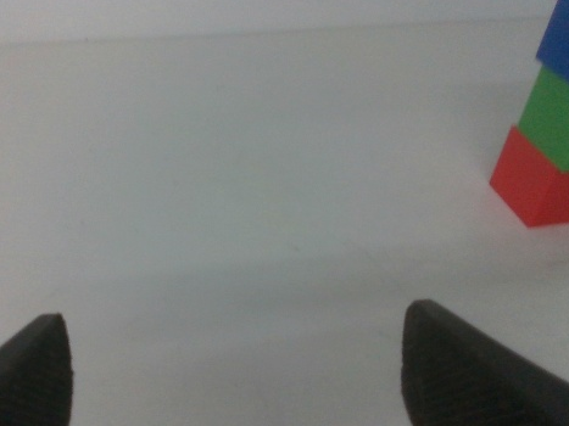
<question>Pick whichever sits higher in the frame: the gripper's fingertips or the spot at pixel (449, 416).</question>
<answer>The gripper's fingertips</answer>
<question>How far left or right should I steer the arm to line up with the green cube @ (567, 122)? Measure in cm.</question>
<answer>19.5 cm right</answer>
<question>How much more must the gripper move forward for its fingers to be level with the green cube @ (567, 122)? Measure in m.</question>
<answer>About 0.216 m</answer>
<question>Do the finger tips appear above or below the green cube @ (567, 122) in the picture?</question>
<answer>Below</answer>
